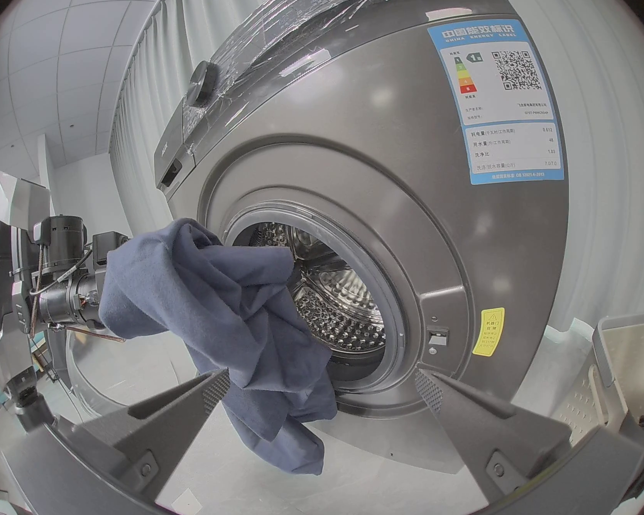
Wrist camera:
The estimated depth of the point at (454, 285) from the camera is 14 cm.
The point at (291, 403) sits 21 cm from the camera.
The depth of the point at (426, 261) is 15 cm.
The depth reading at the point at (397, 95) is 11 cm.
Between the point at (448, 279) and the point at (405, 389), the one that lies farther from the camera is the point at (405, 389).
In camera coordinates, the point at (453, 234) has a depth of 13 cm.
